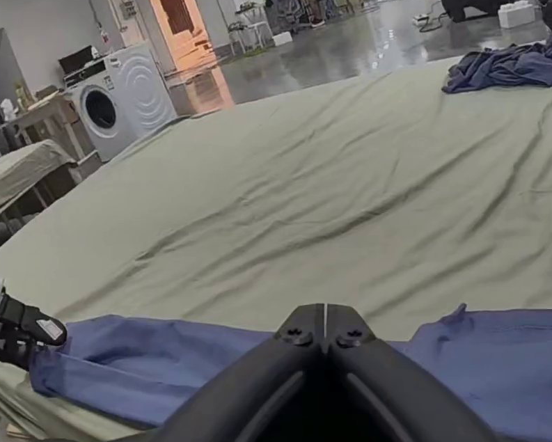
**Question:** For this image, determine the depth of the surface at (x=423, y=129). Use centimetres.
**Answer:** 69.5 cm.

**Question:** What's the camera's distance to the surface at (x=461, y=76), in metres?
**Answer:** 0.795 m.

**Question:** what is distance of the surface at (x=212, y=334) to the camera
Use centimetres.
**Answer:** 44.5 cm.

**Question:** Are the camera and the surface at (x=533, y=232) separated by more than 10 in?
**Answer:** Yes.

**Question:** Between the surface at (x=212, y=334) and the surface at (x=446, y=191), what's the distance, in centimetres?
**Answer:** 35.7 cm.

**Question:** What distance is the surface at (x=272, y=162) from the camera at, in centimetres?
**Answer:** 81.9 cm.

